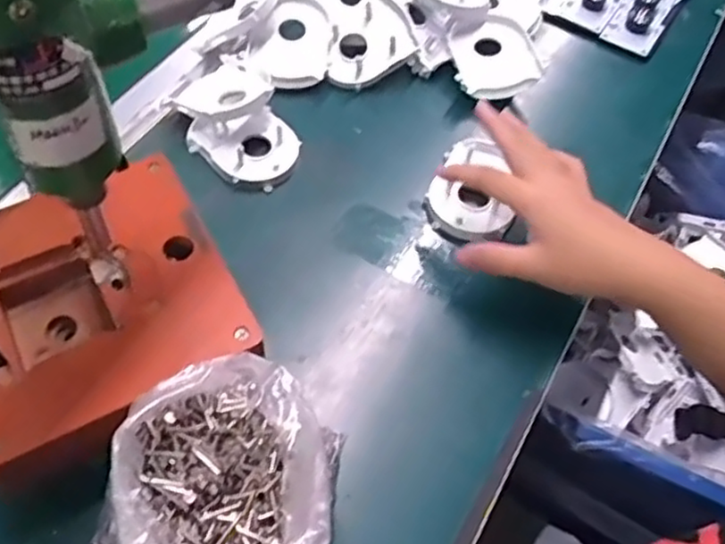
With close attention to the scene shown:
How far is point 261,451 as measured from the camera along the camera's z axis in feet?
1.07

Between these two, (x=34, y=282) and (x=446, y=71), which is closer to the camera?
(x=34, y=282)

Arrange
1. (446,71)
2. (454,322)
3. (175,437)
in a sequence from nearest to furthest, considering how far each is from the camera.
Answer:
(175,437) → (454,322) → (446,71)

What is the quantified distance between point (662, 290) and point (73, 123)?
1.082 feet

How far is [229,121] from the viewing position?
1.713 feet

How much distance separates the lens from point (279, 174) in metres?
0.51

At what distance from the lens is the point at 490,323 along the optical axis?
464 mm

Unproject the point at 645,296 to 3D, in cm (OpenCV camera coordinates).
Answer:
(16.6, 1.4, 41.9)

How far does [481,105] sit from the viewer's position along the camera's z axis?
48.8 centimetres

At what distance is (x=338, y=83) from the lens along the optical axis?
1.864 ft

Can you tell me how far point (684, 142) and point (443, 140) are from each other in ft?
1.02

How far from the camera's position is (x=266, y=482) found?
0.32 m

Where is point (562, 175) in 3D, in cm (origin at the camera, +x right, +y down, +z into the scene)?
(12.9, -6.3, 45.4)

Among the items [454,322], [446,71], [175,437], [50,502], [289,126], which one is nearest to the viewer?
[175,437]

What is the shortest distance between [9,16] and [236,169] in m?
0.29

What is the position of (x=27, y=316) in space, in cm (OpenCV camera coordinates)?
(-19.5, 2.6, 40.1)

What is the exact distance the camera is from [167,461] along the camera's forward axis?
32.4 centimetres

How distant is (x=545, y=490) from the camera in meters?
0.62

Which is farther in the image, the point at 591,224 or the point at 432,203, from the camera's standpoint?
the point at 432,203

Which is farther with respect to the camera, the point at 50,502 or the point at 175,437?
the point at 50,502

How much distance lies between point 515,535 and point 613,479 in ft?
0.31

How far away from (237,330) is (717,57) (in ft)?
2.95

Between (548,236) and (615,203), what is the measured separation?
6.62 inches
